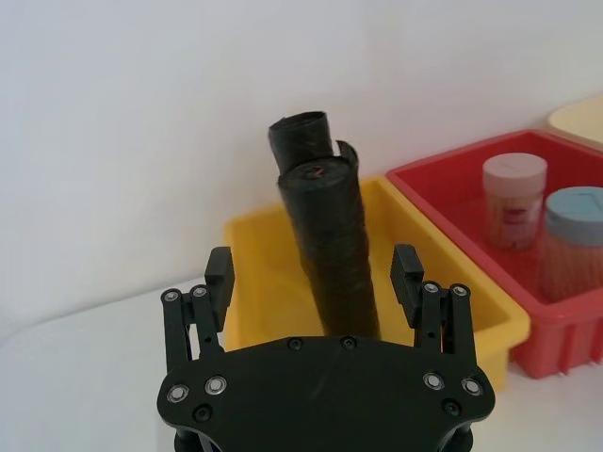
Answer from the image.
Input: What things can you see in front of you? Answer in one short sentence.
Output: I can see black rolls in a yellow bin, and a red bin with two small lidded jars, on a white surface.
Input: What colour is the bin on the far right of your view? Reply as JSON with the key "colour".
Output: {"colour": "red"}
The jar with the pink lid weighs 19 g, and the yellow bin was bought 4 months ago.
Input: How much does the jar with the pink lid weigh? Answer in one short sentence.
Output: The jar with the pink lid weighs 19 g.
Input: Along the viewing direction, how far away is the garbage bag at (331, 246) in mm?
Output: about 219 millimeters
Input: Identify whichever of the point at (109, 271) and the point at (262, 363) lies farther from the camera.
Output: the point at (109, 271)
Input: How far does the garbage bag at (331, 246) sit from the point at (262, 363) in mm?
Output: about 114 millimeters
Input: I want to know how far the point at (387, 167) is from the camera. Report lengths in mm.
Output: about 427 millimeters
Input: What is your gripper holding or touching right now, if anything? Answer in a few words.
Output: Nothing, it's empty.
